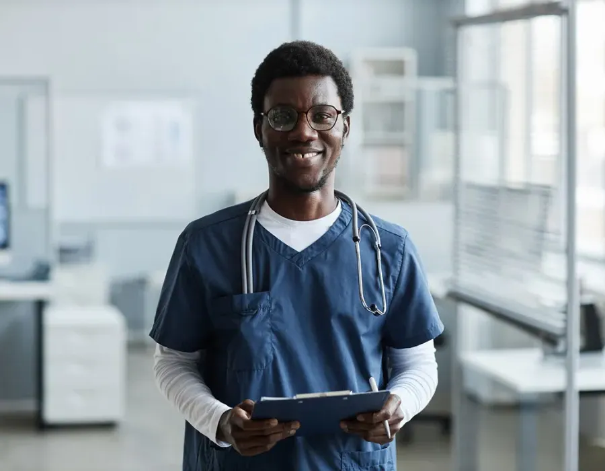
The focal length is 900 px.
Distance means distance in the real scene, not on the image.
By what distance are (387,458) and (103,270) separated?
400cm

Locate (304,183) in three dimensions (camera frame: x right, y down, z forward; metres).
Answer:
(0.00, -0.08, 1.41)

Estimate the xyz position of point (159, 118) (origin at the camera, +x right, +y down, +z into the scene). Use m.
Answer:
(-1.17, -0.96, 7.38)

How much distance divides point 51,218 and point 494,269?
2704 millimetres

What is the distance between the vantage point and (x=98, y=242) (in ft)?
23.9

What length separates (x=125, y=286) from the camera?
23.9ft

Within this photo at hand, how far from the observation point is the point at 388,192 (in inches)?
287

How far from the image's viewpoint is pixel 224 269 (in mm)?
1451

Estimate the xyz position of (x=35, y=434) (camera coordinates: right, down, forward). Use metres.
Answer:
(-1.39, 1.03, 4.71)

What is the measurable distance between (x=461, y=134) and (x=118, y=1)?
4519 mm

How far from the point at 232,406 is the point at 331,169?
0.41 metres

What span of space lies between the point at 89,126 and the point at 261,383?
20.2 ft

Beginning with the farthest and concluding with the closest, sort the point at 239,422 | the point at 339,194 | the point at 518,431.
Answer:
the point at 518,431
the point at 339,194
the point at 239,422

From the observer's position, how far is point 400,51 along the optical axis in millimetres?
7352

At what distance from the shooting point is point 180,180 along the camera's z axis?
7398 millimetres

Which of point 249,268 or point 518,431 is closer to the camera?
point 249,268

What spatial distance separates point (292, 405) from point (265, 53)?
6.27 m

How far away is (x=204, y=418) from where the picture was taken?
1401 millimetres

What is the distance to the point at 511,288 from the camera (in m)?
3.19

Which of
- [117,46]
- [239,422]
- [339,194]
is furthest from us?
[117,46]

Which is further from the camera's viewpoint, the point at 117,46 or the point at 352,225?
the point at 117,46

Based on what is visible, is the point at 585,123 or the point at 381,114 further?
the point at 381,114

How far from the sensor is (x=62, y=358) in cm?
476
